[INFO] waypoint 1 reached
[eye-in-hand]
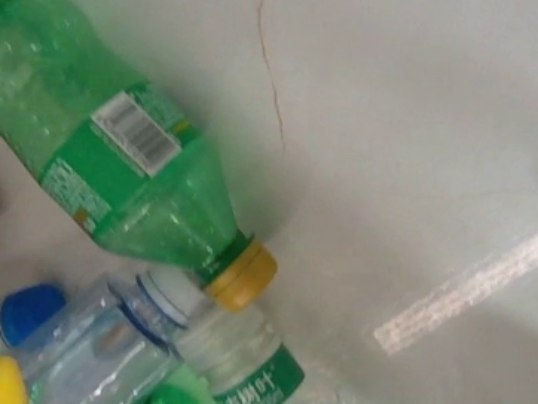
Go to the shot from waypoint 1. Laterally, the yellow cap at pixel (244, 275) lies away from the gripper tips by 0.027 metres left.
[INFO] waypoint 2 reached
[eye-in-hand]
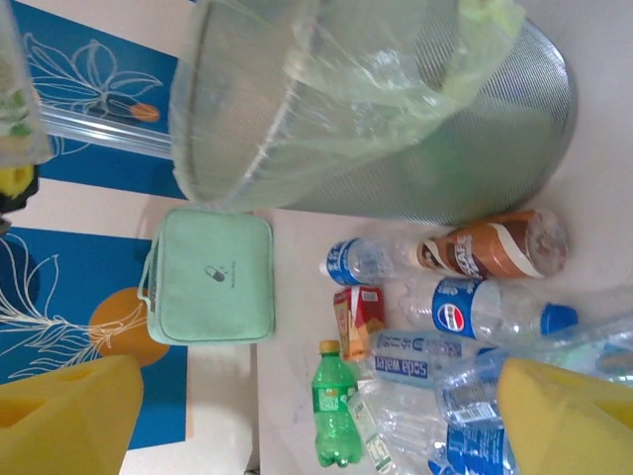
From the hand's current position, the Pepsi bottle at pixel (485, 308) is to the right.
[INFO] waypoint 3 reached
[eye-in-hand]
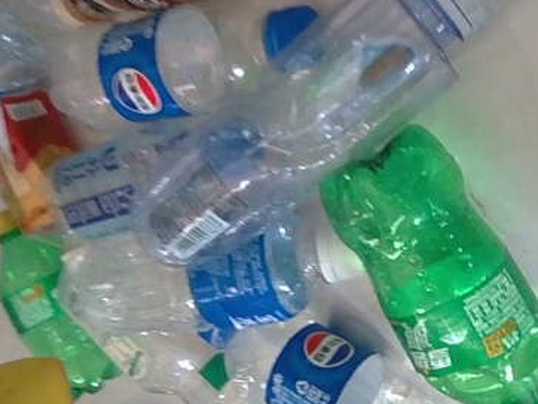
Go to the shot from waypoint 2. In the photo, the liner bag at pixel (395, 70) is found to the right of the gripper.
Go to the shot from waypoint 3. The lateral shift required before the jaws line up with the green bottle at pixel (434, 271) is 0.050 metres right.
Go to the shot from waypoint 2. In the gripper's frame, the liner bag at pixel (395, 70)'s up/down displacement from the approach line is 0.060 metres up.
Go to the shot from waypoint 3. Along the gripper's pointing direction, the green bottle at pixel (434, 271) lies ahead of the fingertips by 0.127 metres.
